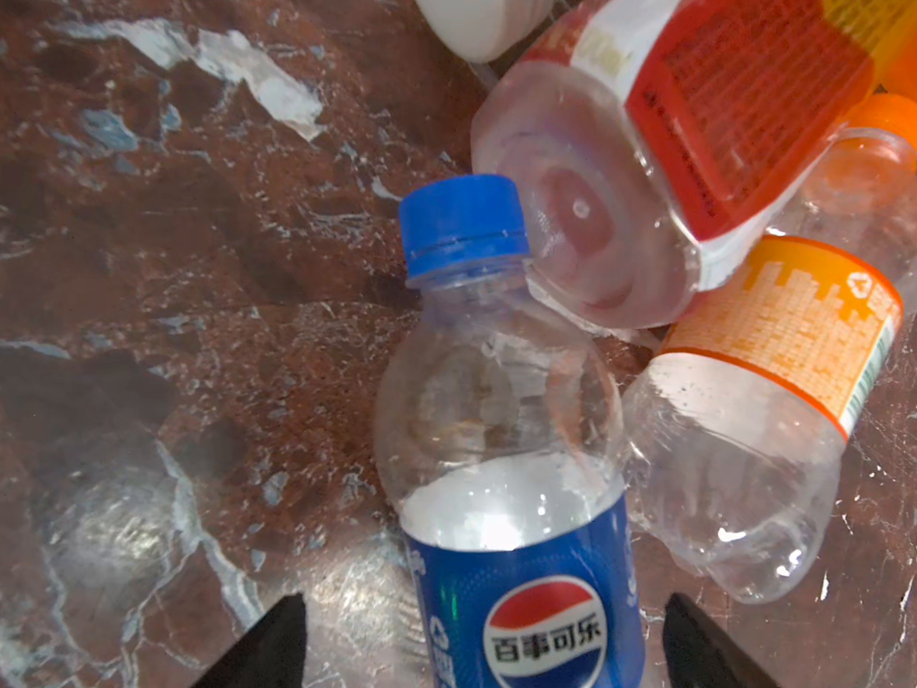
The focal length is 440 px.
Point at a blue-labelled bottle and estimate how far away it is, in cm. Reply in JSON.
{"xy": [500, 444], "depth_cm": 8.8}
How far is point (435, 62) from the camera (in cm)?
13.1
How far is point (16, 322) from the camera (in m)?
0.100
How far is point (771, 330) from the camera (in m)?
0.118
